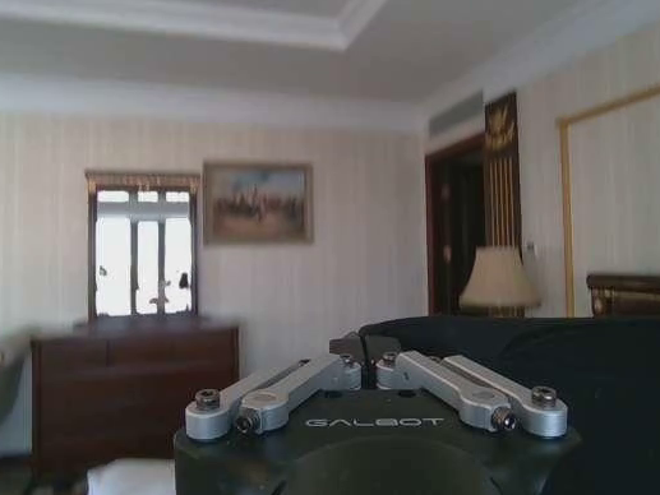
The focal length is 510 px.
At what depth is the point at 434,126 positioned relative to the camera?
149.39 inches

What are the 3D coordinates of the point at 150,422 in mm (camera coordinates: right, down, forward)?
(-1032, 1005, 2907)

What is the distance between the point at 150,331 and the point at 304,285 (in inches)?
45.56

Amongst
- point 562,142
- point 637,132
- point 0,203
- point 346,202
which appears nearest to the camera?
point 637,132

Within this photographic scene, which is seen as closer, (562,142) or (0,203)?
(562,142)

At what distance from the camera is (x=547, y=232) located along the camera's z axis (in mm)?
2649

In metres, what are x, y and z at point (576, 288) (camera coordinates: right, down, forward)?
(1.207, 0.202, 2.462)

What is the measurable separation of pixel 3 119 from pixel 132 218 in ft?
3.242

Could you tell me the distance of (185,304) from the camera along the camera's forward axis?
3.402 meters

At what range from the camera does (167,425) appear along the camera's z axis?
9.627 feet

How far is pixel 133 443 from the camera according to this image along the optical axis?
287.5 centimetres

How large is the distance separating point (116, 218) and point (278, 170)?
1.141 m

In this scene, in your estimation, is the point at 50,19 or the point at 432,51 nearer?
the point at 50,19

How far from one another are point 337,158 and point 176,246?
1.327 m

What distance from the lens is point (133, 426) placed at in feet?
9.451

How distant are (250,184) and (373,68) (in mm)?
1159

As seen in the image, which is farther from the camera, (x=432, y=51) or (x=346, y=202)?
(x=346, y=202)

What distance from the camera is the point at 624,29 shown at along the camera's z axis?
84.88 inches

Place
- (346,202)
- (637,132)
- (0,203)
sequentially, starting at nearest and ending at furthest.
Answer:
(637,132)
(0,203)
(346,202)

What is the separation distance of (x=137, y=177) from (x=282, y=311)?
53.00 inches

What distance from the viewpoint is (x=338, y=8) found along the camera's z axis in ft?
8.444

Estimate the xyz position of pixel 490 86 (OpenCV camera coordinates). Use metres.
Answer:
(1.002, -1.009, 3.097)

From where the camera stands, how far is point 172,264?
3.379m
